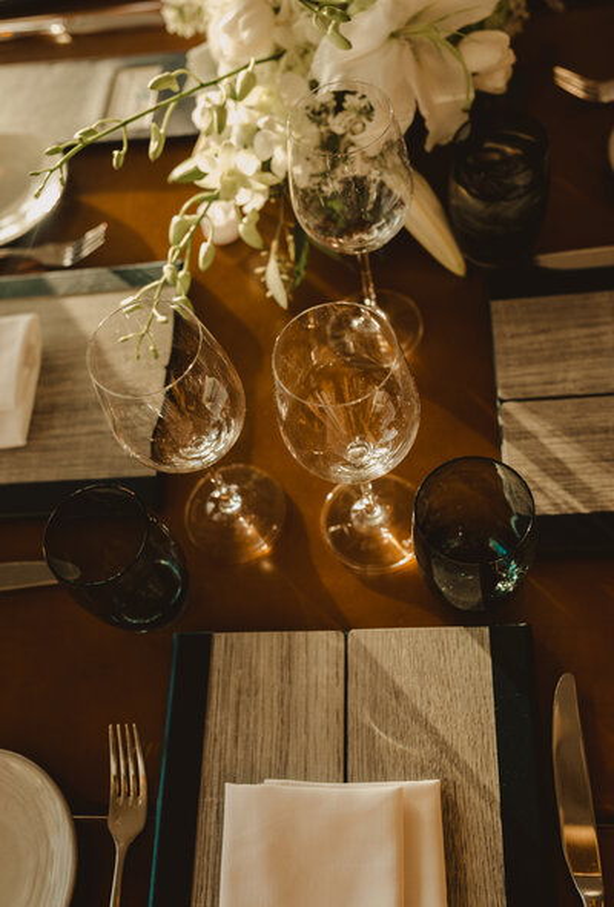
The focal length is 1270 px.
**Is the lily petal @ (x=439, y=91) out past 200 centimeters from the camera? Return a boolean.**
false

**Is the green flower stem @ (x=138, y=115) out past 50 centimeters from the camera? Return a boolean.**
true

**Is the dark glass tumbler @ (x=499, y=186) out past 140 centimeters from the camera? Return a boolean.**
false

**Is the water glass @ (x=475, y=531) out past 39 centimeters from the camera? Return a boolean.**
true

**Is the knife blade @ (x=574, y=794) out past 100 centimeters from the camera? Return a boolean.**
false

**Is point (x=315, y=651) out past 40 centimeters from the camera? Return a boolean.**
true

